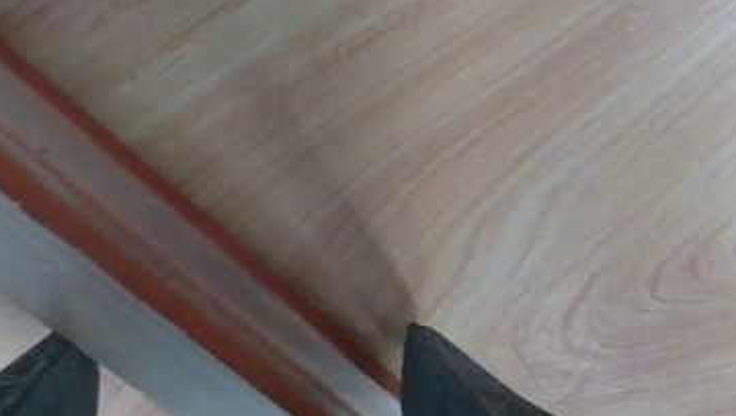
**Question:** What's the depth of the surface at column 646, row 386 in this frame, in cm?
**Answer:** ~16cm

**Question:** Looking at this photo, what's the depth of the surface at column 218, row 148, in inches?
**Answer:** ~5in

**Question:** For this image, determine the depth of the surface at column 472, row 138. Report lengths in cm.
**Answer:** ~13cm

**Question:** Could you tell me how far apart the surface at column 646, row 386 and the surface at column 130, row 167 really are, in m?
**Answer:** ~0.10m

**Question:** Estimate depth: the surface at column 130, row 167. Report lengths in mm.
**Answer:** ~131mm

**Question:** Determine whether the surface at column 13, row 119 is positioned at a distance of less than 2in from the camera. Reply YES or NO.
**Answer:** NO

